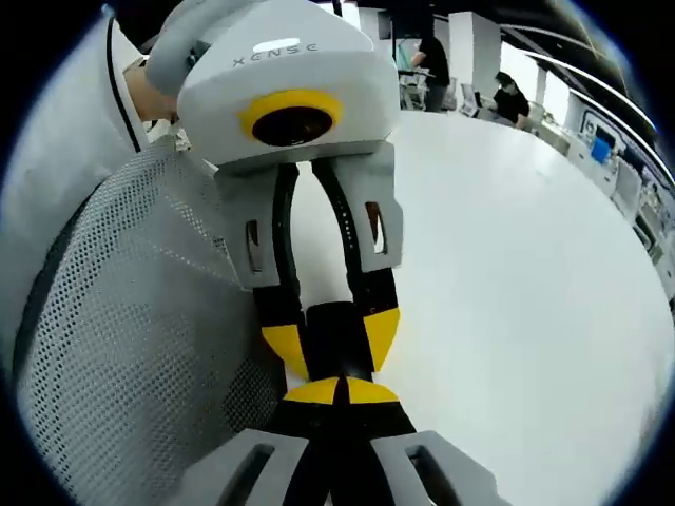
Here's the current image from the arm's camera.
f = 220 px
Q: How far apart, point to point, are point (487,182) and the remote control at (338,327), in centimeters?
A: 33.2 cm
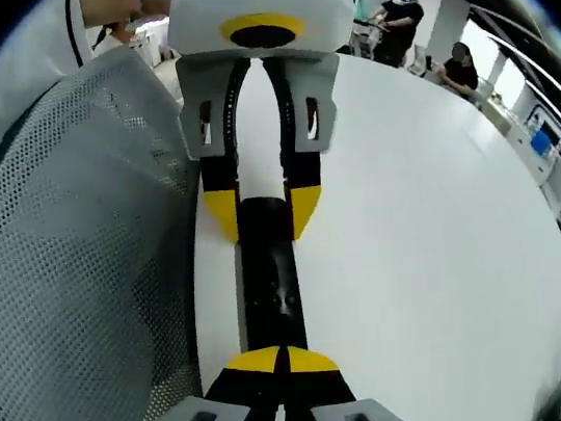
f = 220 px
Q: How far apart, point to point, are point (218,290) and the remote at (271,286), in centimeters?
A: 4.0 cm
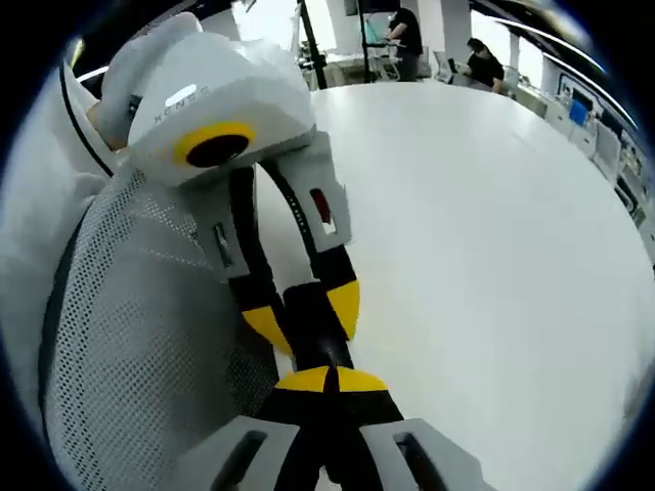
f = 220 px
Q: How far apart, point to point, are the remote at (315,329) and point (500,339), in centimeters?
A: 15.7 cm
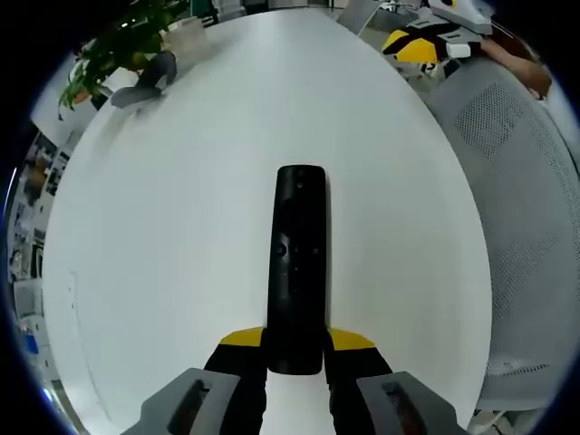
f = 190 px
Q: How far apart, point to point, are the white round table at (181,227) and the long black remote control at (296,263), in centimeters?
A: 11.4 cm
